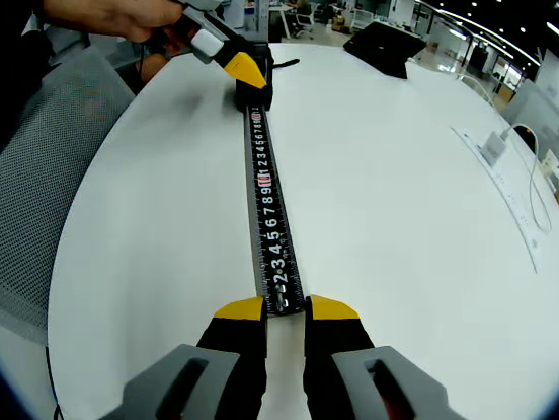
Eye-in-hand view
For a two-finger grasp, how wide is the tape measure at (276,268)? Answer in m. Something like 0.027 metres.
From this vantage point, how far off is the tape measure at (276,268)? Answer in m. It's about 0.123 metres away.
